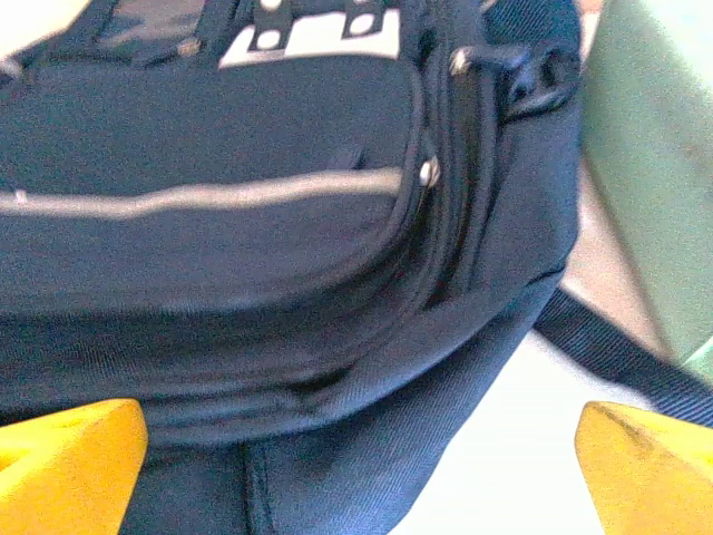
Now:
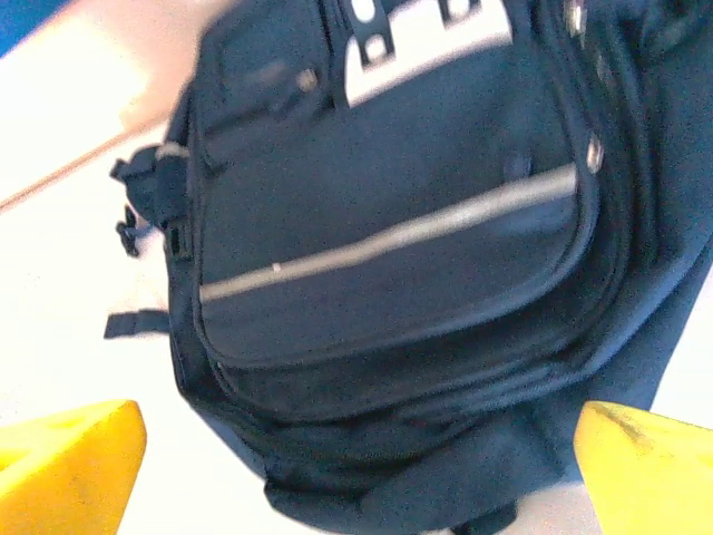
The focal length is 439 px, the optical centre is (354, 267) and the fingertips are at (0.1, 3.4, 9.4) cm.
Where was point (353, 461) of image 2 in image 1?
out of view
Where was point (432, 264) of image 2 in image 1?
[201, 235]
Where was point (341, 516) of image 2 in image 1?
out of view
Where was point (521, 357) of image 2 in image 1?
[251, 379]
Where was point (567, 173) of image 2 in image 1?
[391, 175]
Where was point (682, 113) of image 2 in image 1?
[528, 162]
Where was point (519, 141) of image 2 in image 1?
[358, 136]
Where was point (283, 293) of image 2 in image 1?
[6, 227]
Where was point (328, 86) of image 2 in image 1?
[205, 57]
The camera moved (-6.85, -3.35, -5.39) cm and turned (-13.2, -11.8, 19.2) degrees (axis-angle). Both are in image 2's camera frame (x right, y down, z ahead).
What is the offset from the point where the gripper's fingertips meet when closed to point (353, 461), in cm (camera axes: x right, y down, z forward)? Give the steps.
In image 1: out of view, so can't triangulate
Estimated depth ~ 21.1 cm
Right of the camera = (x - centre x) * depth / focal length = (353 - 354) * 21.1 / 439 = 0.0 cm
Down from the camera = (y - centre y) * depth / focal length = (461 - 267) * 21.1 / 439 = 9.3 cm
From the fingertips = (right, down, depth) - fingertips = (0.0, 9.3, 21.1) - (0.1, 3.4, 9.4) = (-0.1, 5.9, 11.7) cm
Between the fingers? no
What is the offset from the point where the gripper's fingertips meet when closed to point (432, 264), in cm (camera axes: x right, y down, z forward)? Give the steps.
In image 1: (201, 235)
Lens distortion: small
Corrected for the turn = (201, 235) rotated by (13.2, 11.8, -19.2) degrees = (274, 173)
Disparity in x = 274 - 432 = -158 px
Pixels from centre = 274 - 354 = -80 px
Depth = (focal length * move right - pixels from centre * move ahead) / disparity = (439 * (-6.85) - (-80) * (-5.39)) / (-158) = (-3007.15 - 431.2) / (-158) = -3438.35 / (-158) = 21.8 cm
Right of the camera = (x - centre x) * depth / focal length = (432 - 354) * 21.8 / 439 = 3.9 cm
Down from the camera = (y - centre y) * depth / focal length = (264 - 267) * 21.8 / 439 = -0.1 cm
From the fingertips = (right, down, depth) - fingertips = (3.9, -0.1, 21.8) - (0.1, 3.4, 9.4) = (3.8, -3.5, 12.4) cm
Between the fingers? no
